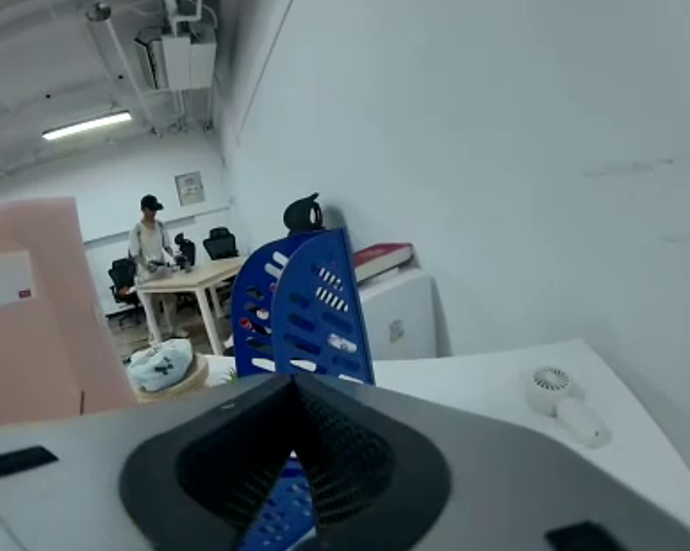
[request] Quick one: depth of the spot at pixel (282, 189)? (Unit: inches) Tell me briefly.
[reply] From where the picture was taken, the spot at pixel (282, 189) is about 75.4 in away.
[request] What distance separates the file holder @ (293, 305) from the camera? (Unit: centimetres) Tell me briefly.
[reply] Measured from the camera, the file holder @ (293, 305) is 23.7 cm away.
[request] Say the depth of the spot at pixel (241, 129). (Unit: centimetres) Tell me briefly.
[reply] The spot at pixel (241, 129) has a depth from the camera of 254.0 cm.
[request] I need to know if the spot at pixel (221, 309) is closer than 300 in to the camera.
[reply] yes
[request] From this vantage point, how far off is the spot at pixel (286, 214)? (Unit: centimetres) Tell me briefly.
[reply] The z-distance from the camera to the spot at pixel (286, 214) is 138.8 cm.
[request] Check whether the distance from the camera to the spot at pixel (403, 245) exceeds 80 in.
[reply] no
